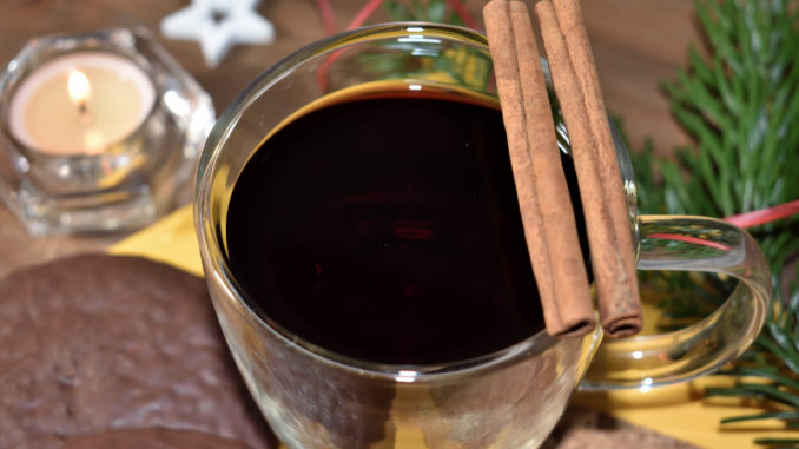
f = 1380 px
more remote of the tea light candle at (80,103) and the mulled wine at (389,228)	tea light candle
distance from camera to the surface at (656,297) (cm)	31.3
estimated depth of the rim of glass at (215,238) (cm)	25.6
